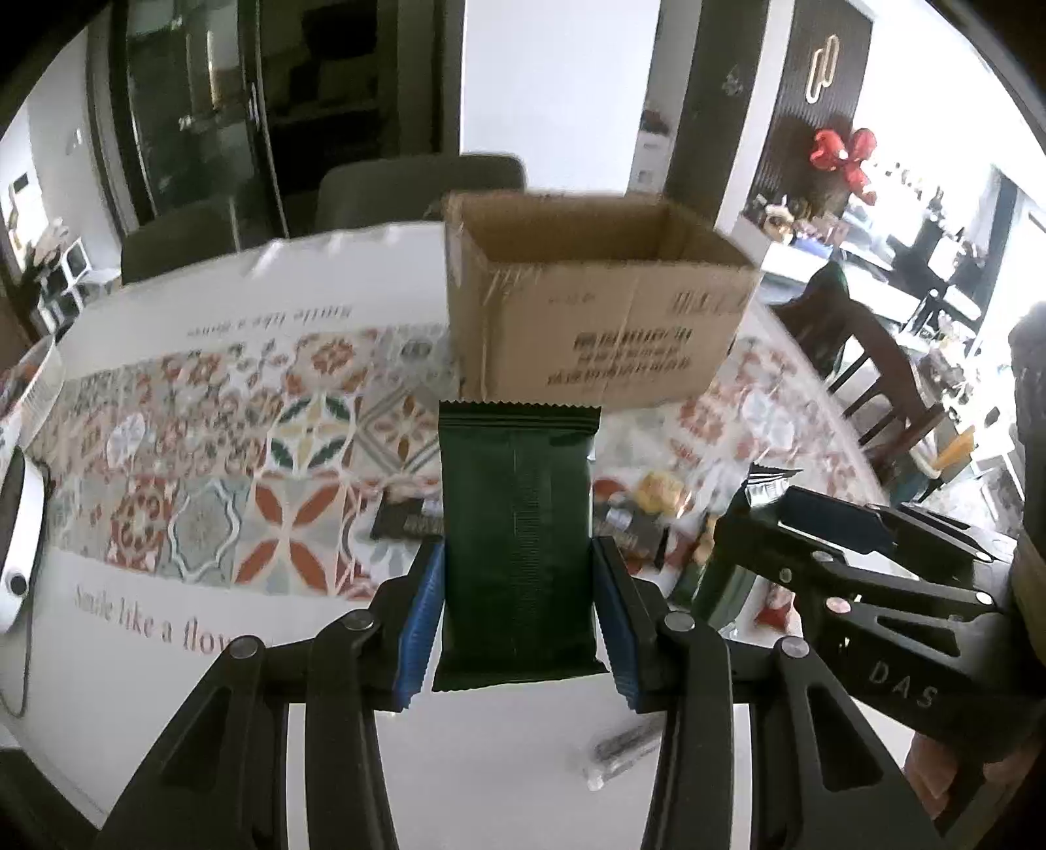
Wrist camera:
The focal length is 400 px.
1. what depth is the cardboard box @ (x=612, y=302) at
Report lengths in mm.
It's 247 millimetres away.
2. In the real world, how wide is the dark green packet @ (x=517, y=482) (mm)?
40 millimetres wide.
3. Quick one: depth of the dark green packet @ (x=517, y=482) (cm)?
About 11 centimetres from the camera.
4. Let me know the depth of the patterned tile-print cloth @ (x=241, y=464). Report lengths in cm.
Roughly 30 centimetres.
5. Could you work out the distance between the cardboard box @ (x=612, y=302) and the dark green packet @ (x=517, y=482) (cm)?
Around 18 centimetres, point to point.
